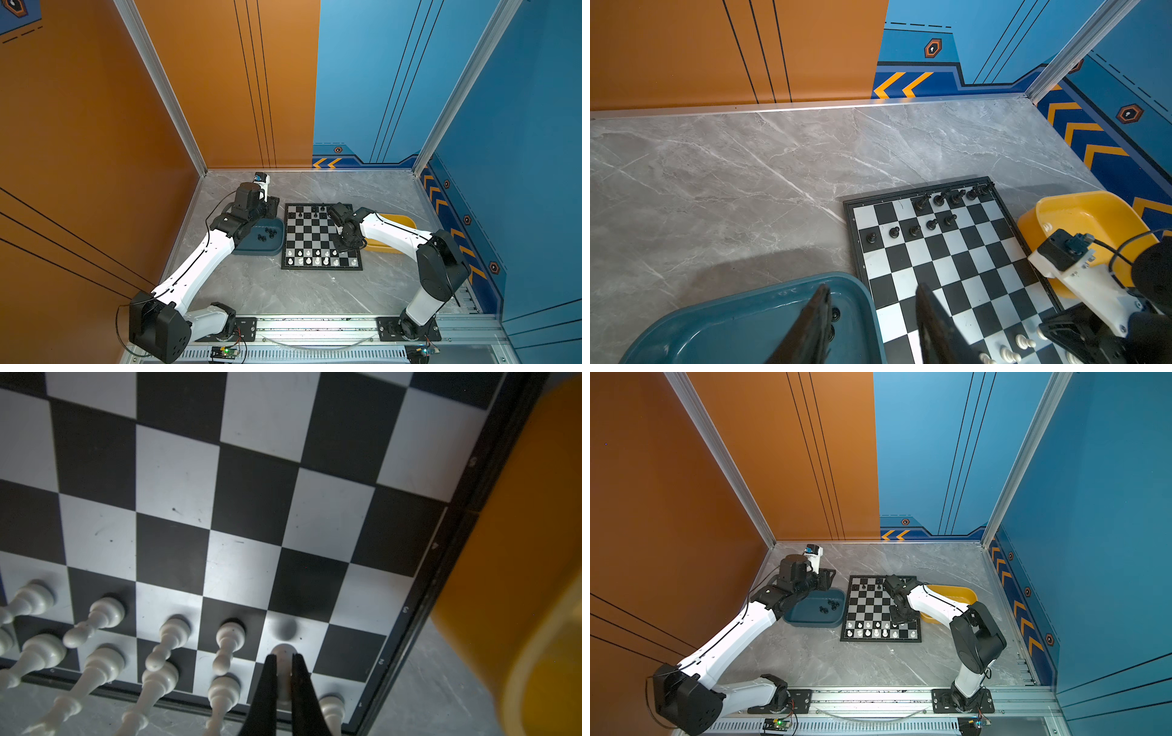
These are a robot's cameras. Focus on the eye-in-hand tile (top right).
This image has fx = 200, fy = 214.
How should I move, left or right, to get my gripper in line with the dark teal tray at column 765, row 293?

left

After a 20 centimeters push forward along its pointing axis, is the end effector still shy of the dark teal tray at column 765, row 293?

no

